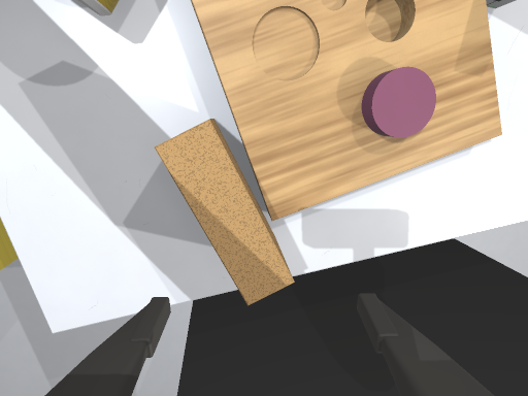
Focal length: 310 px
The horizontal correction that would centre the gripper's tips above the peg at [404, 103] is 0.138 m.
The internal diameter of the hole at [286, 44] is 0.048 m.
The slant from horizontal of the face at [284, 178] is 0°.
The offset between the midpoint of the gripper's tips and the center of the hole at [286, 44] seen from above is 0.121 m.
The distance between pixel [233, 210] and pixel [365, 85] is 0.140 m.
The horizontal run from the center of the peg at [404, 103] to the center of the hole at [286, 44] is 0.092 m.
